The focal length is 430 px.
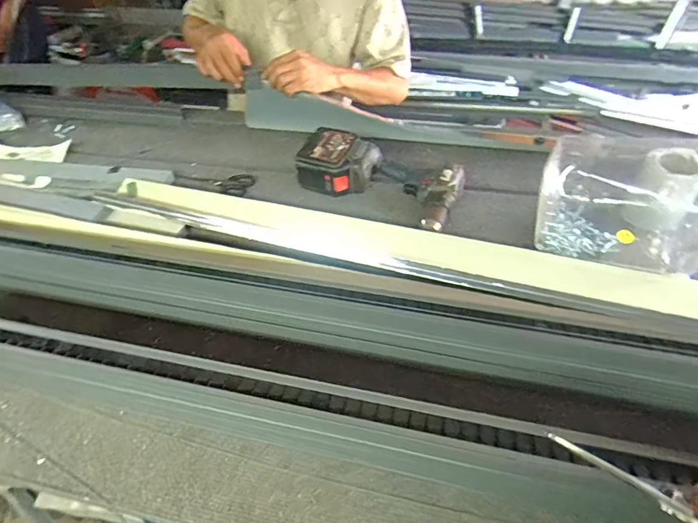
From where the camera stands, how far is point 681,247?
0.672 metres

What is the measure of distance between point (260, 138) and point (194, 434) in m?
0.728

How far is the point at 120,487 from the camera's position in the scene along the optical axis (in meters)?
0.449

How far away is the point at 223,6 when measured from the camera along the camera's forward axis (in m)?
1.107

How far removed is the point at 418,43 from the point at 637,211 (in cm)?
197.9

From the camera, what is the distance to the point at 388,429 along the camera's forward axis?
39.2 centimetres

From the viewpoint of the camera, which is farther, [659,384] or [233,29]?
[233,29]

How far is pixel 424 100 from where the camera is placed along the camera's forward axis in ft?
5.868

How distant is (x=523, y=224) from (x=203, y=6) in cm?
100.7

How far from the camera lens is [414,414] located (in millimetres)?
397

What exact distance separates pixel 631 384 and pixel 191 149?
93.7cm

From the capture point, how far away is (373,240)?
67.8cm

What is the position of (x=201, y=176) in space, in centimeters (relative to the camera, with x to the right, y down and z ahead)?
(-31.1, -18.0, 89.8)

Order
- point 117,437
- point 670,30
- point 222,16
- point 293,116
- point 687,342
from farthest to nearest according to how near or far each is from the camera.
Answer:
point 670,30 > point 222,16 > point 293,116 > point 117,437 > point 687,342

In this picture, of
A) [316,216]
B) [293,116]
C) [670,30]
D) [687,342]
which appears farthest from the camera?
[670,30]

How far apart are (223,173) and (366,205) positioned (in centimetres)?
32.4

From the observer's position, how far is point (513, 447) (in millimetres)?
381

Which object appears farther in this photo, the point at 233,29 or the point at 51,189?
the point at 233,29

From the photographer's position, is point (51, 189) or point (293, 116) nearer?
point (51, 189)

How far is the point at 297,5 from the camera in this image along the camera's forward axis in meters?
1.016

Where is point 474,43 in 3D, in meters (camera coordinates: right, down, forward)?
(0.669, -1.175, 2.324)

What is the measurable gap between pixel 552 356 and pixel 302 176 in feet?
1.794

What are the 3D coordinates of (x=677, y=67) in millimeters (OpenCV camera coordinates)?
(1683, -999, 2241)
